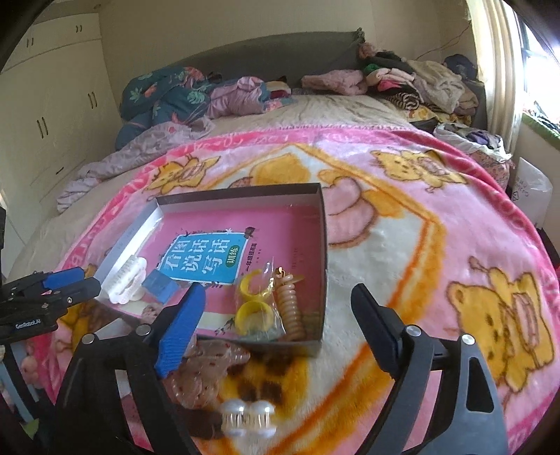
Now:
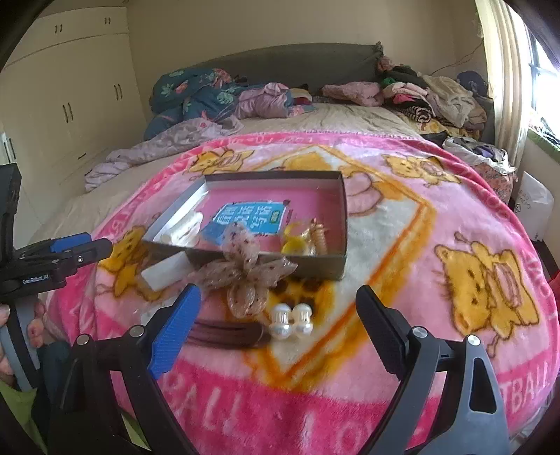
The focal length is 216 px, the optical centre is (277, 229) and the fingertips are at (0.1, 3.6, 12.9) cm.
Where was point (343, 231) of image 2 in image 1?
[321, 281]
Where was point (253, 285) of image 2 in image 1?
[198, 374]
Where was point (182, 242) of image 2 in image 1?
[125, 296]
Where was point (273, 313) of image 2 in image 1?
[224, 412]
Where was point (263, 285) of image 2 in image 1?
[209, 375]
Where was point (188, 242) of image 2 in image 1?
[132, 295]
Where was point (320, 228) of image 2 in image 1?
[288, 281]
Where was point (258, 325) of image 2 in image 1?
[210, 421]
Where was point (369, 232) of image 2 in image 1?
[360, 275]
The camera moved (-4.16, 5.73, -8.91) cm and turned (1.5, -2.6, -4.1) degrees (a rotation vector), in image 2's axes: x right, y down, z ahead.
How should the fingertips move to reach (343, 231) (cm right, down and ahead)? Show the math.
Same point in image 1: (321, 281)
Lens distortion: small
With the camera's turn undone = (321, 281) rotated by (-1.5, 2.6, 4.1) degrees = (328, 291)
Parallax in y = 291 - 231 = 60 px
Pixels from centre = 291 - 229 = 62 px
Depth = (focal length * move down - pixels from centre * move ahead) / parallax = (216 * 5.73 - 62 * (-8.91)) / 60 = (1237.68 - (-552.42)) / 60 = 1790.1 / 60 = 29.8 cm
Right of the camera ~ 9.3 cm
Down from the camera ~ 0.2 cm
From the fingertips = (right, down, depth) - fingertips = (9.3, 0.2, 29.8) - (0.1, 3.6, 12.9) = (9.2, -3.4, 16.9) cm
If I closed now, would that point be between the fingertips? no
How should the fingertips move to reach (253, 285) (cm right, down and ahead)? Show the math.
Same point in image 1: (198, 374)
Lens distortion: too large to triangulate
Depth ~ 22.9 cm
Right of the camera ~ -2.6 cm
Down from the camera ~ 6.1 cm
From the fingertips = (right, down, depth) - fingertips = (-2.6, 6.1, 22.9) - (0.1, 3.6, 12.9) = (-2.7, 2.5, 10.0) cm
If I closed now, would that point be between the fingertips? no
